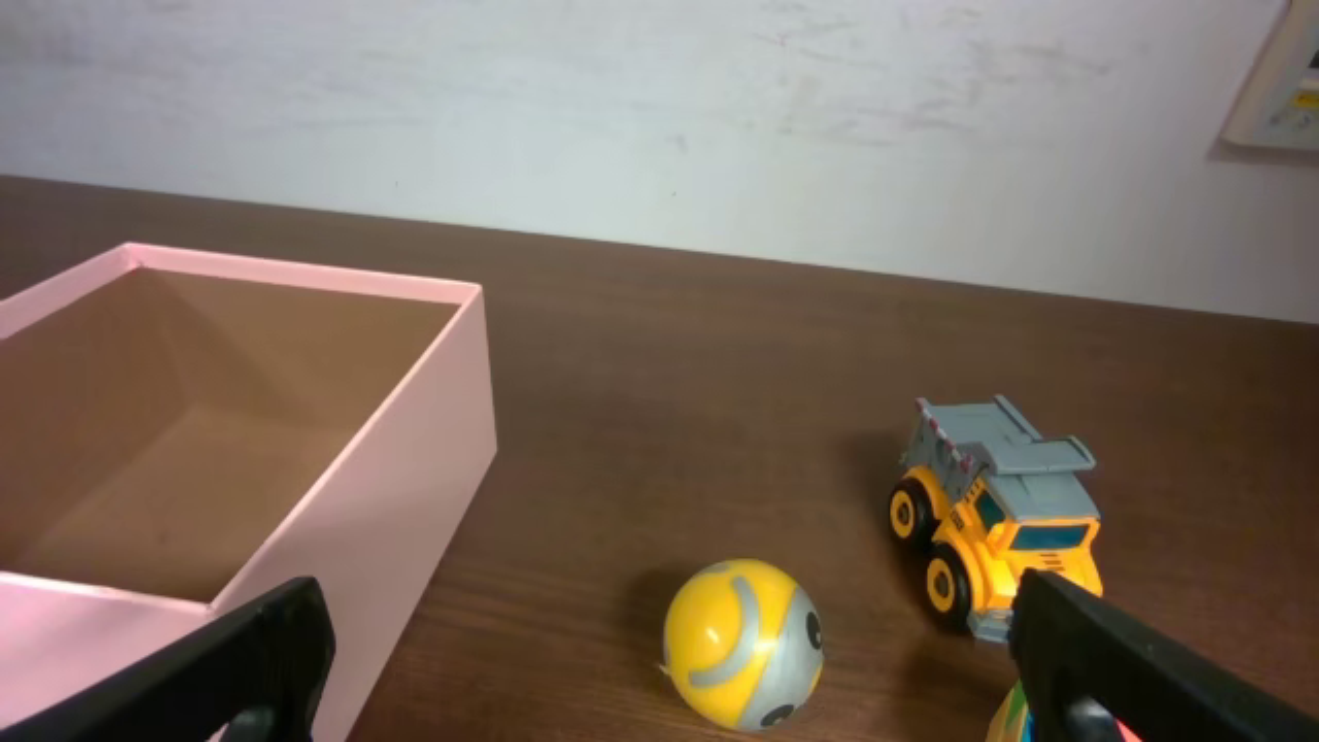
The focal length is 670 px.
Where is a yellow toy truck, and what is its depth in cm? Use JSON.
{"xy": [992, 508], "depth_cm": 26.6}
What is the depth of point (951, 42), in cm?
49.5
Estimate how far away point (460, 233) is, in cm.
62.5
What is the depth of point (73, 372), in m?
0.307
